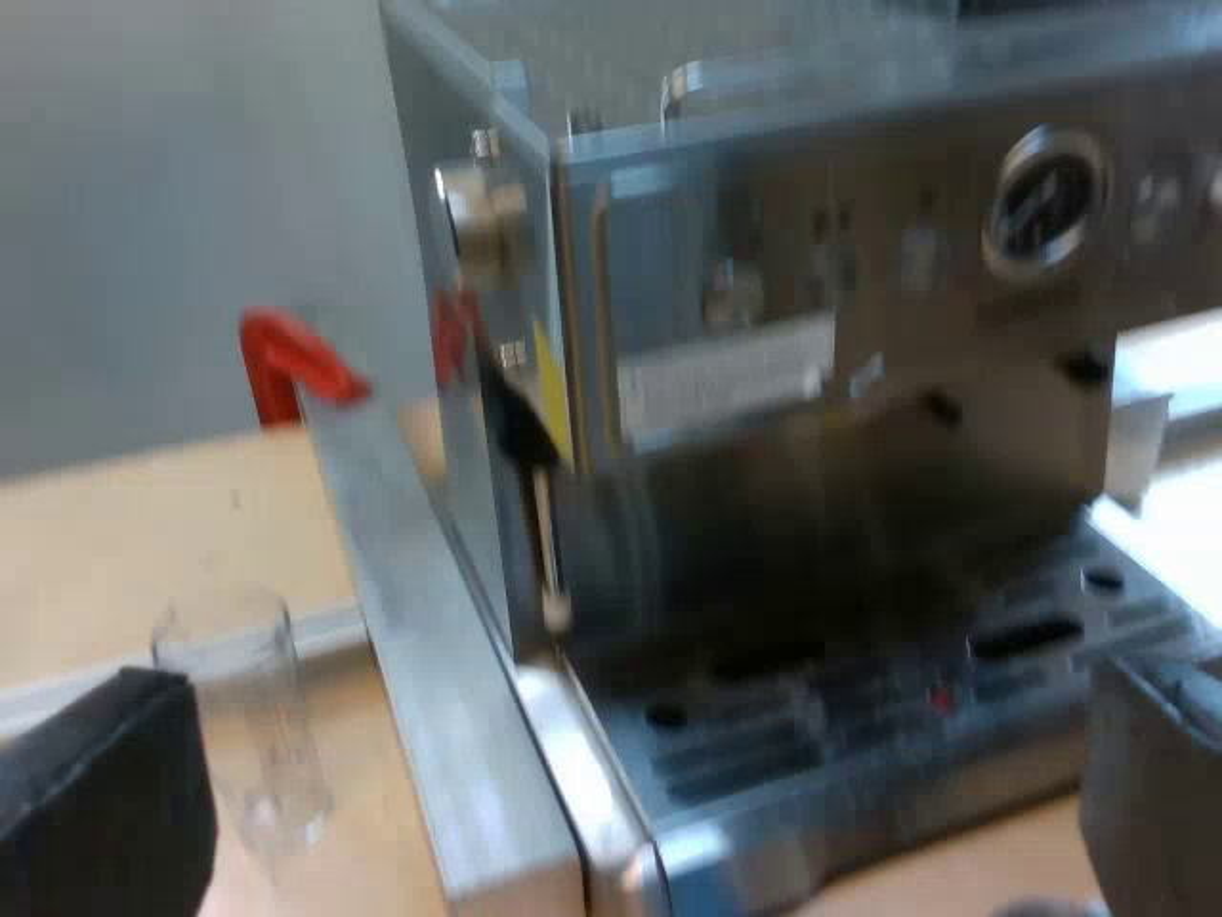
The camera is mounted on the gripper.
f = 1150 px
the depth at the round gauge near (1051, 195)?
13.8 inches
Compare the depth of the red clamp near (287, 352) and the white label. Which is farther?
the red clamp
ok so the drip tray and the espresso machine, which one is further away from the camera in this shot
the drip tray
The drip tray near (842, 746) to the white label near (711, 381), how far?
7.7 inches
